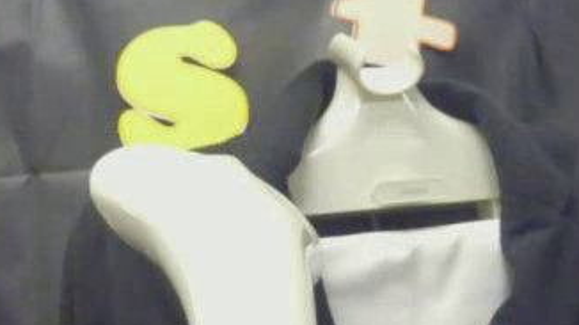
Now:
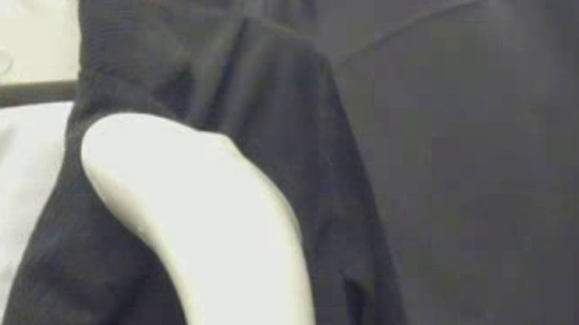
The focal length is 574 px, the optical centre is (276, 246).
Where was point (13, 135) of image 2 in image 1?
[460, 249]
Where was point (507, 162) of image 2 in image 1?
out of view
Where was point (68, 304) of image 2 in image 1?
out of view
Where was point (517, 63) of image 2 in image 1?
out of view
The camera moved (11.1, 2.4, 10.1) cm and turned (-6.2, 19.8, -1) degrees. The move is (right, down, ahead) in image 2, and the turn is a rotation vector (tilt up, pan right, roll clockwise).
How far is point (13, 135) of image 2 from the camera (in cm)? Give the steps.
In image 1: (460, 249)
Lens distortion: too large to triangulate
Estimated depth ≈ 23.1 cm
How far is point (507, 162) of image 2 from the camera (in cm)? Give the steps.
In image 1: out of view, so can't triangulate
Estimated depth ≈ 49.2 cm
